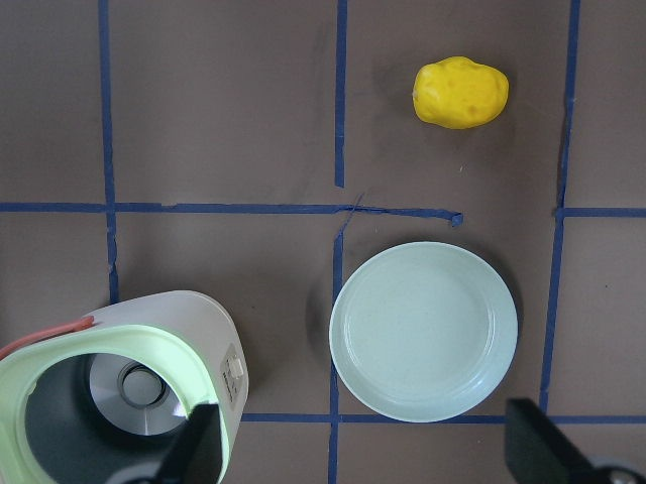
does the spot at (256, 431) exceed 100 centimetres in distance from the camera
No
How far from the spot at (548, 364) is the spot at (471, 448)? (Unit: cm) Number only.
13.1
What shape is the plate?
Round
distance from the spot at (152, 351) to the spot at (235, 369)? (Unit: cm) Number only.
11.4
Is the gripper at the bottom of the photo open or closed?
Open
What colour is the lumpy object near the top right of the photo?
The lumpy object is yellow.
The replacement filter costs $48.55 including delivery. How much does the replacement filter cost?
$48.55
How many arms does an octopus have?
Eight arms
